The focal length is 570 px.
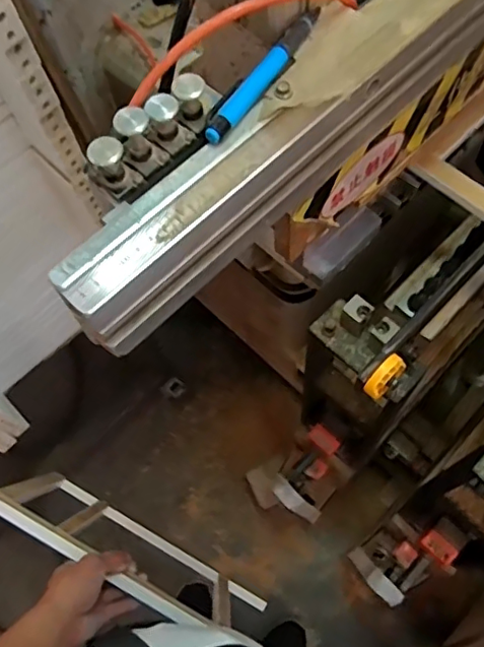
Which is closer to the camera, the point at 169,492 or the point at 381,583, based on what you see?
the point at 381,583

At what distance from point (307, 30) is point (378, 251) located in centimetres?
107.5

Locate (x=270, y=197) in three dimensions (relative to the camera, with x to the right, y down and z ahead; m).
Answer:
(0.019, -0.084, 0.379)

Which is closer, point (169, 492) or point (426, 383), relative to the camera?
point (426, 383)

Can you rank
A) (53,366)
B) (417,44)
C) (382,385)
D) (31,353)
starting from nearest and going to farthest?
1. (417,44)
2. (382,385)
3. (31,353)
4. (53,366)

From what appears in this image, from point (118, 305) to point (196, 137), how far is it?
11.0cm

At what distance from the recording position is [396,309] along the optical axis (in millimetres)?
707

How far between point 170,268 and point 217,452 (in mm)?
1292

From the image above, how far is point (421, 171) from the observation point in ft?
1.952

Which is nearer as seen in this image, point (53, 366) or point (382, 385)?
point (382, 385)

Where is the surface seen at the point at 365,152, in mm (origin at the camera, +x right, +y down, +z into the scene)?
(98, -135, 448)

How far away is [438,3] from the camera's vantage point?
14.83 inches

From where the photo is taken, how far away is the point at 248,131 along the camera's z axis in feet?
1.115

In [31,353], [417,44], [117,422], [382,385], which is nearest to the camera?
[417,44]

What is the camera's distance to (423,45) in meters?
0.396

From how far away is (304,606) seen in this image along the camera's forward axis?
1.377m

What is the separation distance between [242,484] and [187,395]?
0.295 m

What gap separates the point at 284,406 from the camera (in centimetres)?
157.4

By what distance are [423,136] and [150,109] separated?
0.979 feet

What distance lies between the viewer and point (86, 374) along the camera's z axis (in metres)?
1.689

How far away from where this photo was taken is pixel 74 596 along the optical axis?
588 mm

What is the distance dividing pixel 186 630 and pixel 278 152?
0.406 metres

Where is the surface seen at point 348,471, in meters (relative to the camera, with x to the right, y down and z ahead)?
(0.193, 0.269, 1.023)
